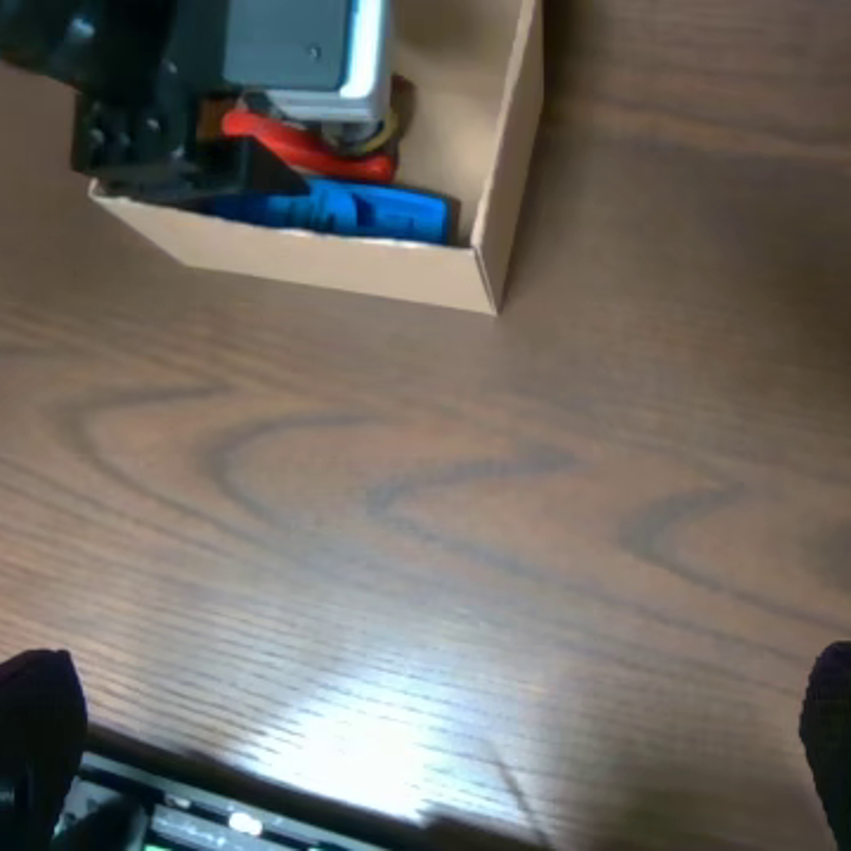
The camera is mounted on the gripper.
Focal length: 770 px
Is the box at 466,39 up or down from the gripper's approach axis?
up
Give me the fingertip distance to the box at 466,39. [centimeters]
44
